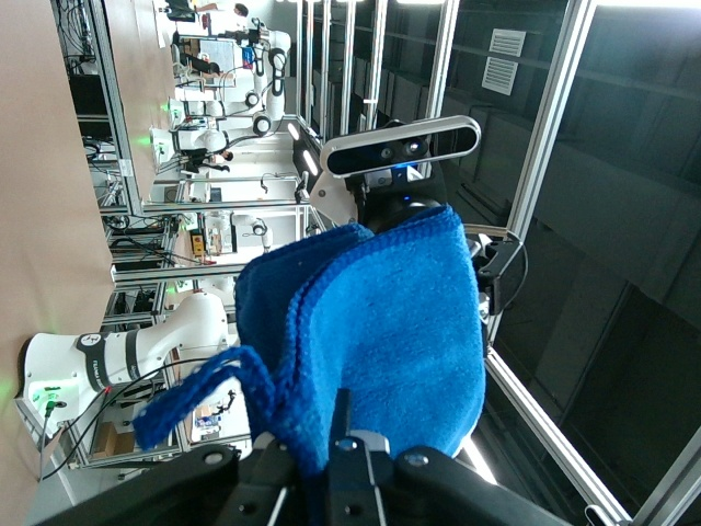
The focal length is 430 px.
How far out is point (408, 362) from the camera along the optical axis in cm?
17.0

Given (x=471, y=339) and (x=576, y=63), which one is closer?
(x=471, y=339)

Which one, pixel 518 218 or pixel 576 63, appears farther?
pixel 518 218

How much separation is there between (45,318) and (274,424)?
1.068 metres

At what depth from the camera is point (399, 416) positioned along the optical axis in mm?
168

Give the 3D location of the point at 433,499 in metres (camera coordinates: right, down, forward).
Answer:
(0.019, 0.055, 0.100)

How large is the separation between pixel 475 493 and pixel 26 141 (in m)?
1.165

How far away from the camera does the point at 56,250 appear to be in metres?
1.036

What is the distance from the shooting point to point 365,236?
0.176 m

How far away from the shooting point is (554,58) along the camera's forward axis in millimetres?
935

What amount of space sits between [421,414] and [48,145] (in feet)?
4.002

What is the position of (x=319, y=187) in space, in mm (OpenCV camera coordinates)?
(-26, -61, 324)

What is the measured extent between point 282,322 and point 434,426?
76 millimetres

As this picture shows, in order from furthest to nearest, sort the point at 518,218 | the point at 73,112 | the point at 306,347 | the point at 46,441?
the point at 73,112
the point at 518,218
the point at 46,441
the point at 306,347

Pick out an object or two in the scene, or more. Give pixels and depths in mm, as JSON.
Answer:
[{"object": "towel", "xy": [383, 329], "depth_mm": 167}]

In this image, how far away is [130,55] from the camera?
2174 millimetres

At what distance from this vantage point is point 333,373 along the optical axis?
152 millimetres

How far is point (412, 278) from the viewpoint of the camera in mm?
170
